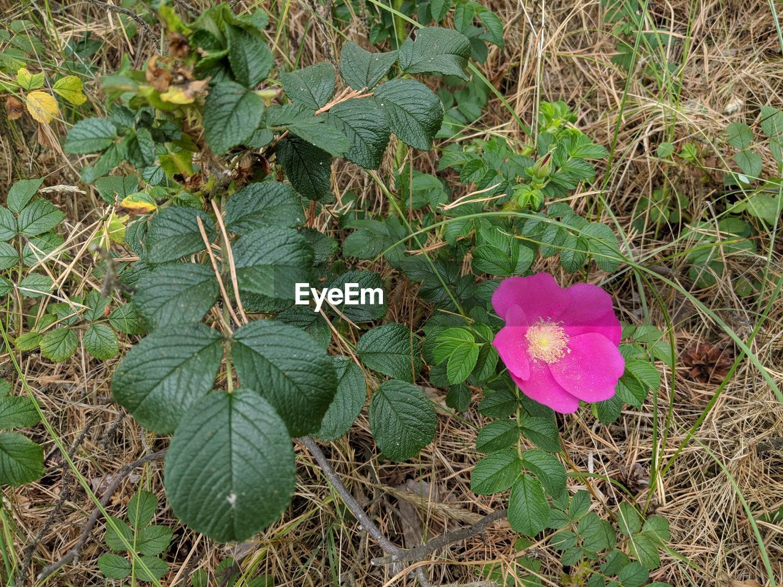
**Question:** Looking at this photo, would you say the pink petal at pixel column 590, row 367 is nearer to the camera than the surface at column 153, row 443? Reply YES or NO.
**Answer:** YES.

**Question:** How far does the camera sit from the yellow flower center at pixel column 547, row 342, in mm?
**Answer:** 433 mm.

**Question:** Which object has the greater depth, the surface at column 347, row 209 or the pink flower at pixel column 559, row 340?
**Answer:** The surface at column 347, row 209.

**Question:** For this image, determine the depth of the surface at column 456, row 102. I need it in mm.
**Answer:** 589 mm.

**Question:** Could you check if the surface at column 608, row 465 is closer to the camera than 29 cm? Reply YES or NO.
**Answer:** NO.

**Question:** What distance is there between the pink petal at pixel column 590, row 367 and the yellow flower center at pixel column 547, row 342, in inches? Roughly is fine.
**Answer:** 1 in.

